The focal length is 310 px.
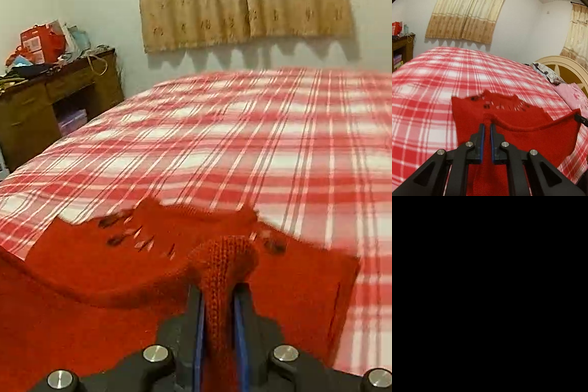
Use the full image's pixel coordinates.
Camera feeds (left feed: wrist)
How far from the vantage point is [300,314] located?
248 mm

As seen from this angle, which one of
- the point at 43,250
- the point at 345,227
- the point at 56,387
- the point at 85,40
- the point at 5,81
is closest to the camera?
the point at 56,387

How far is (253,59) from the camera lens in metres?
2.03

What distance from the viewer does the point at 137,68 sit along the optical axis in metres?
2.38

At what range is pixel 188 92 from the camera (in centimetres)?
107.9

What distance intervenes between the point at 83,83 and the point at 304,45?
156.2 centimetres

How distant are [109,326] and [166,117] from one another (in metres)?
0.68

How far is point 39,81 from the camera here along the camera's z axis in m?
1.69

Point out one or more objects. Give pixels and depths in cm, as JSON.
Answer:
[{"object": "cluttered wooden desk", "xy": [45, 106], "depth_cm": 177.3}, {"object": "garment", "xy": [71, 319], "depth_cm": 26.8}]

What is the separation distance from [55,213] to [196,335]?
19.59 inches

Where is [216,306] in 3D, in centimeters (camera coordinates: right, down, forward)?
(0.7, 3.8, 10.2)

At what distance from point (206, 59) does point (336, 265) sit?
2.15 m

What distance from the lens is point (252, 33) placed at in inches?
72.13

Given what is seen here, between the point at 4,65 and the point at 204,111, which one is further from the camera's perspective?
the point at 4,65

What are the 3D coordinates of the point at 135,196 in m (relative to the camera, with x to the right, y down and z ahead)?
(-0.099, -0.001, 0.505)

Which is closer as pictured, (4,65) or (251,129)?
(251,129)

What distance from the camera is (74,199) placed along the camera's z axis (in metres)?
0.54

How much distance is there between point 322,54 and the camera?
182.3cm
